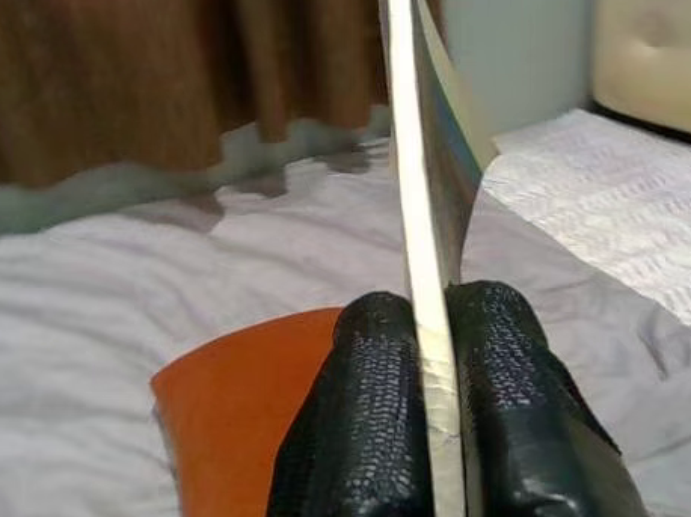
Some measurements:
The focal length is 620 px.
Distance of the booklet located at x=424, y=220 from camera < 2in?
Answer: No.
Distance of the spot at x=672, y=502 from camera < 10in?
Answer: No.
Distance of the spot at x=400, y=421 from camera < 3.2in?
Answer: Yes.
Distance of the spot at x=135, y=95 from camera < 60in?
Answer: Yes.
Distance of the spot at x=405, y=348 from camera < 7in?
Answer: Yes.
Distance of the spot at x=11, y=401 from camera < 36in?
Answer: Yes.
